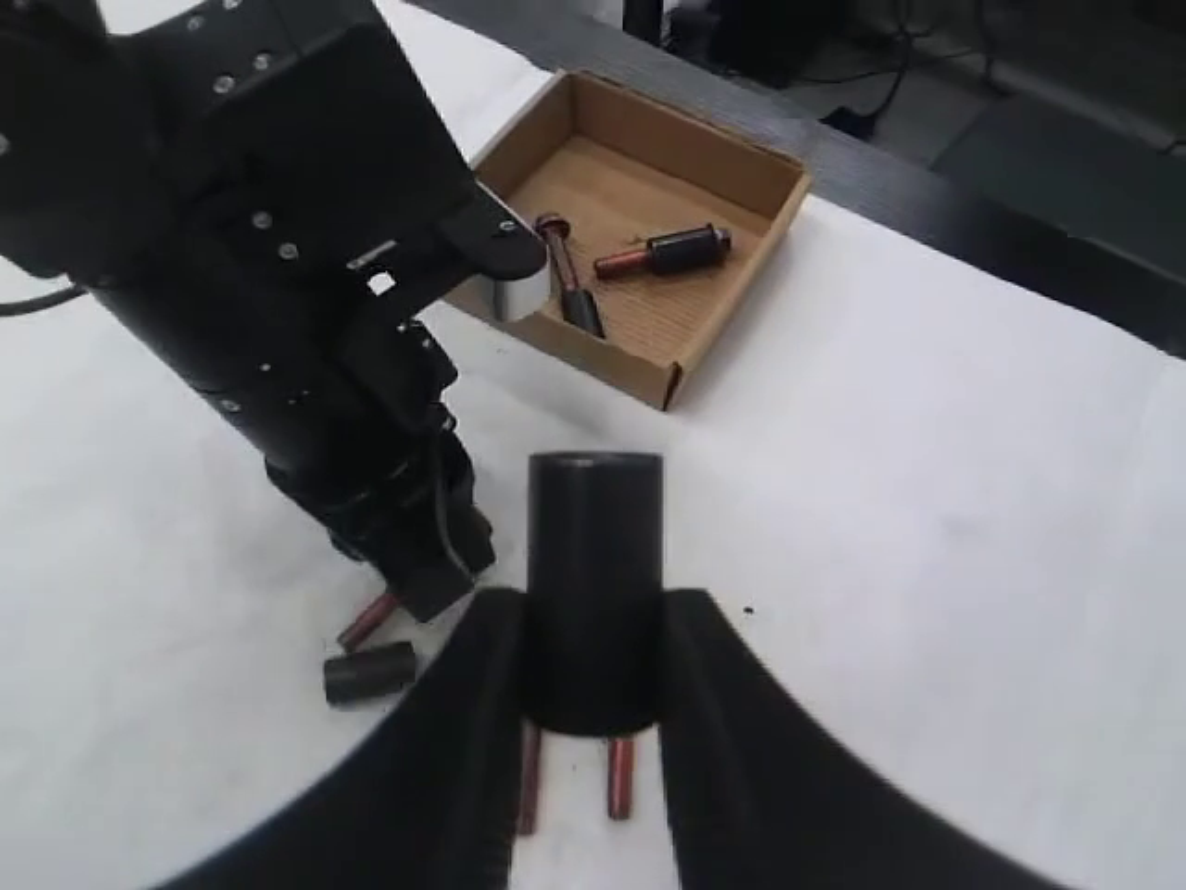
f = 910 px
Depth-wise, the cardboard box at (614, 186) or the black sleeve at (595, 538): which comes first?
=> The black sleeve
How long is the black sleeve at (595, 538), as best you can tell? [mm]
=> 35 millimeters
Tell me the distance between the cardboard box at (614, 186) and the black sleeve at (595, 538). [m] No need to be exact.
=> 0.43 meters
